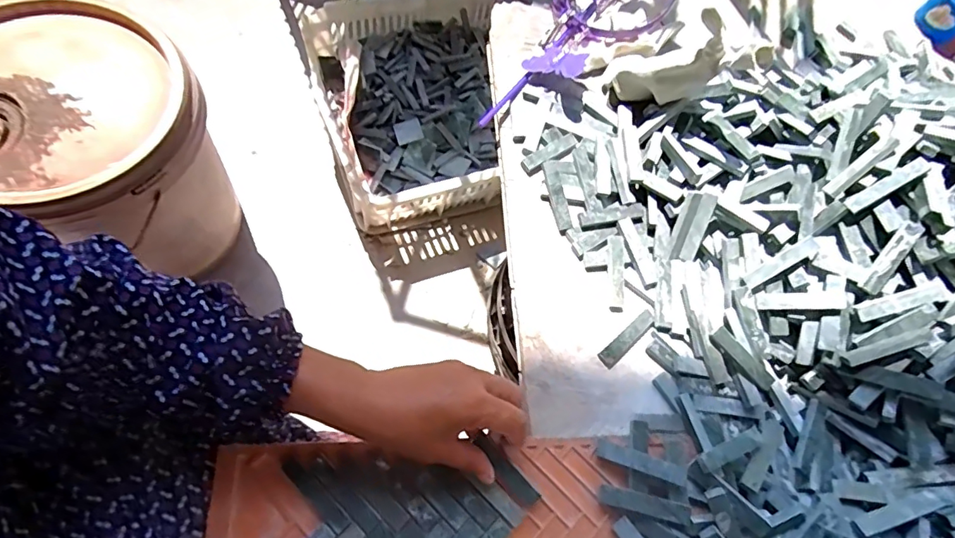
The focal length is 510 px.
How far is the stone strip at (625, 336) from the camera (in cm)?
42.2
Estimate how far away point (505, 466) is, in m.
0.366
